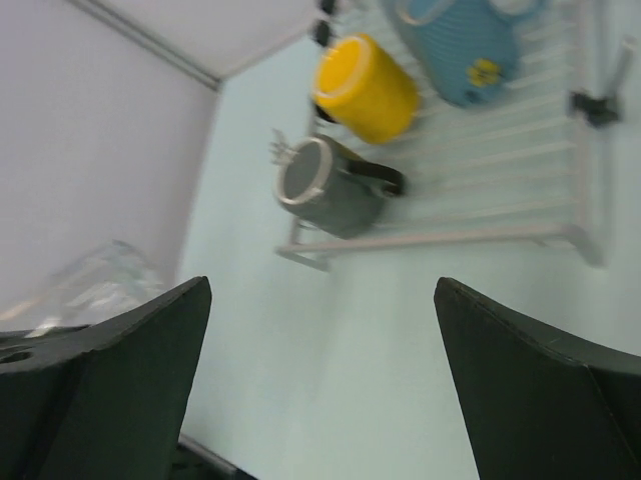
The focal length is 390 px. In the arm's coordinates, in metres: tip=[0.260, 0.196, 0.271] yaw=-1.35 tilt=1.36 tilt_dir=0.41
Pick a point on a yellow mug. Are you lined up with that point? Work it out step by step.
Yellow mug: at (364, 89)
Spot straight below the gripper: (531, 349)
Error right in the picture ≈ -0.068 m
Error up in the picture ≈ 0.239 m
Picture right, in the arm's axes = (cos(yaw), sin(yaw)) = (cos(-1.35), sin(-1.35)) = (0.219, -0.976)
Picture up, in the arm's axes = (-sin(yaw), cos(yaw)) = (0.976, 0.219)
Move = error right × picture right + error up × picture up = -0.068 × (0.219, -0.976) + 0.239 × (0.976, 0.219) = (0.218, 0.119) m
Target = tip + move = (0.260, 0.196) + (0.218, 0.119) = (0.478, 0.315) m
Length of the move = √(0.218² + 0.119²) = 0.248 m
Lined up (within 0.02 m)? 0.248 ≥ 0.02, so no
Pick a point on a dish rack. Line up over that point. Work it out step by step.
Dish rack: at (497, 172)
Spot straight below the gripper: (531, 349)
Error right in the picture ≈ 0.003 m
Error up in the picture ≈ 0.172 m
Picture right, in the arm's axes = (cos(yaw), sin(yaw)) = (cos(-1.35), sin(-1.35)) = (0.219, -0.976)
Picture up, in the arm's axes = (-sin(yaw), cos(yaw)) = (0.976, 0.219)
Move = error right × picture right + error up × picture up = 0.003 × (0.219, -0.976) + 0.172 × (0.976, 0.219) = (0.169, 0.035) m
Target = tip + move = (0.260, 0.196) + (0.169, 0.035) = (0.429, 0.231) m
Length of the move = √(0.169² + 0.035²) = 0.173 m
Lined up before moving (within 0.02 m)? 0.173 ≥ 0.02, so no
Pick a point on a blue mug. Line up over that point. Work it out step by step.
Blue mug: at (464, 42)
Spot straight below the gripper: (531, 349)
Error right in the picture ≈ 0.029 m, after correcting for the viewing angle (in raw pixels, the point is left of the landing spot)
Error up in the picture ≈ 0.230 m
Picture right, in the arm's axes = (cos(yaw), sin(yaw)) = (cos(-1.35), sin(-1.35)) = (0.219, -0.976)
Picture up, in the arm's axes = (-sin(yaw), cos(yaw)) = (0.976, 0.219)
Move = error right × picture right + error up × picture up = 0.029 × (0.219, -0.976) + 0.230 × (0.976, 0.219) = (0.231, 0.022) m
Target = tip + move = (0.260, 0.196) + (0.231, 0.022) = (0.491, 0.218) m
Length of the move = √(0.231² + 0.022²) = 0.232 m
Lined up before moving (within 0.02 m)? 0.232 ≥ 0.02, so no
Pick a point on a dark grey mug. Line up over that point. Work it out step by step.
Dark grey mug: at (337, 190)
Spot straight below the gripper: (531, 349)
Error right in the picture ≈ -0.109 m
Error up in the picture ≈ 0.145 m
Picture right, in the arm's axes = (cos(yaw), sin(yaw)) = (cos(-1.35), sin(-1.35)) = (0.219, -0.976)
Picture up, in the arm's axes = (-sin(yaw), cos(yaw)) = (0.976, 0.219)
Move = error right × picture right + error up × picture up = -0.109 × (0.219, -0.976) + 0.145 × (0.976, 0.219) = (0.118, 0.138) m
Target = tip + move = (0.260, 0.196) + (0.118, 0.138) = (0.378, 0.334) m
Length of the move = √(0.118² + 0.138²) = 0.182 m
Lined up before moving (within 0.02 m)? 0.182 ≥ 0.02, so no
